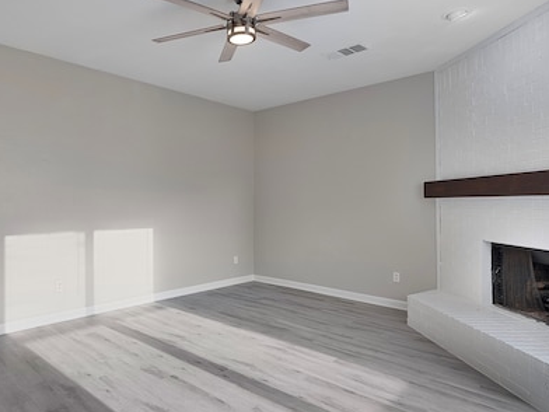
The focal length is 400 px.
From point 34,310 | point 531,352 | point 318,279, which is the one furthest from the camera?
point 318,279

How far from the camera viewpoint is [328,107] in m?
5.78

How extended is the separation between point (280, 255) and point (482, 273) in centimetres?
281

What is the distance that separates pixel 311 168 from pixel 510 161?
8.44 feet

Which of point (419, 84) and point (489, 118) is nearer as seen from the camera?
point (489, 118)

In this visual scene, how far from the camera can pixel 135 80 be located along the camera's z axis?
4.73 meters

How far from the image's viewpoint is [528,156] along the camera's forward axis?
12.2ft

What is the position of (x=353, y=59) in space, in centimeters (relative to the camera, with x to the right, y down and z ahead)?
(81, -157, 443)

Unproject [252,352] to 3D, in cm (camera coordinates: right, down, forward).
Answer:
(-21, 128, 348)

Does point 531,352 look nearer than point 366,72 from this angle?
Yes

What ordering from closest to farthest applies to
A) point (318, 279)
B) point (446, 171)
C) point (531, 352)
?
1. point (531, 352)
2. point (446, 171)
3. point (318, 279)

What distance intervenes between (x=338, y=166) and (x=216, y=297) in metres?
2.49

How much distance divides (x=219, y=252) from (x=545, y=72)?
4272 millimetres

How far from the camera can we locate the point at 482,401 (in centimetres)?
288

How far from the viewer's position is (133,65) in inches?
166

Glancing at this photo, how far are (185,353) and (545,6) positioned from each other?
4.00m

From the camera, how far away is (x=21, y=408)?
2290 millimetres

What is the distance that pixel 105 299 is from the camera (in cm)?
444

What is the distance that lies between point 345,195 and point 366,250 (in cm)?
78

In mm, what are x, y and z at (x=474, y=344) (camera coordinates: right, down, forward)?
(1520, 1081, 3436)

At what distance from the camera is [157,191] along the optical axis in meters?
5.08

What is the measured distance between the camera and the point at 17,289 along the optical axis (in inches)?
142

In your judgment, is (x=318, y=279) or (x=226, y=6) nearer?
(x=226, y=6)
